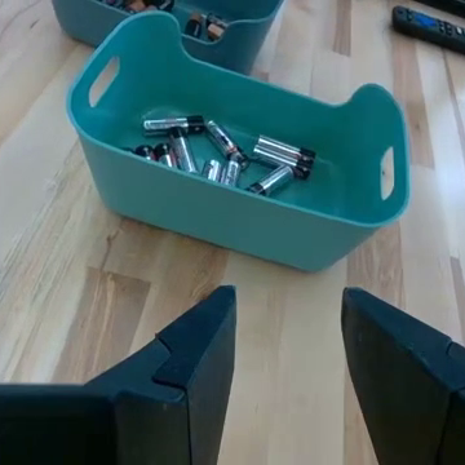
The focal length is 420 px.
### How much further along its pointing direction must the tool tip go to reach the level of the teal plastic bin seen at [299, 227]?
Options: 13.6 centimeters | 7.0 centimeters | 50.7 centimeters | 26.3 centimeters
13.6 centimeters

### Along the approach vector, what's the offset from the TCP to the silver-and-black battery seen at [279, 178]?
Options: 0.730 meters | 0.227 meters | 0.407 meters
0.227 meters

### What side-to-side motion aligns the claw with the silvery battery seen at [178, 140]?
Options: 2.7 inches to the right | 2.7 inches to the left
2.7 inches to the left

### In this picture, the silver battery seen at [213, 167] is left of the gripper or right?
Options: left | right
left

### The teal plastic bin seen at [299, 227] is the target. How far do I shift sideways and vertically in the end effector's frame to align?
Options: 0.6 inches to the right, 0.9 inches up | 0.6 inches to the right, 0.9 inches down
0.6 inches to the right, 0.9 inches down

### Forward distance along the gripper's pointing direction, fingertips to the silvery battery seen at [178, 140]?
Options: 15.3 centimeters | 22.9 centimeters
22.9 centimeters

